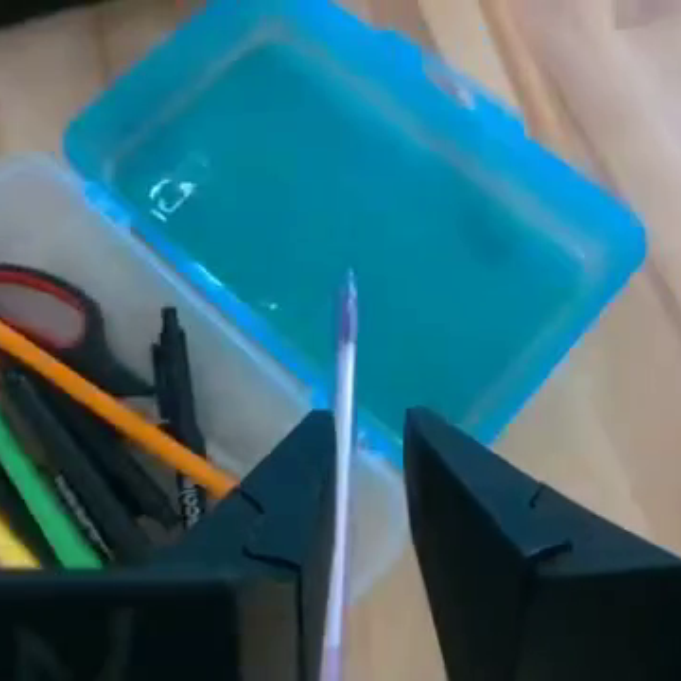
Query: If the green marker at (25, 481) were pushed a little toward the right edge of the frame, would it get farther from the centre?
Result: No
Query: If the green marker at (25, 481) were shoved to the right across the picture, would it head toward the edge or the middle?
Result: The middle
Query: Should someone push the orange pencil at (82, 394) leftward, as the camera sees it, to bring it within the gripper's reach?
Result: No
